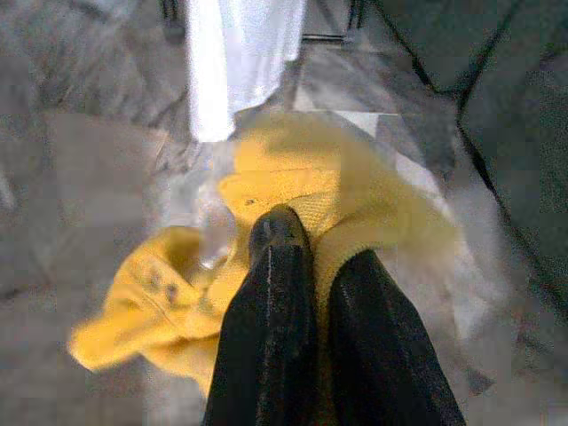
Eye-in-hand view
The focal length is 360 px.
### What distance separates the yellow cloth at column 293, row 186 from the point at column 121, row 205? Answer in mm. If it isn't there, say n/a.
777

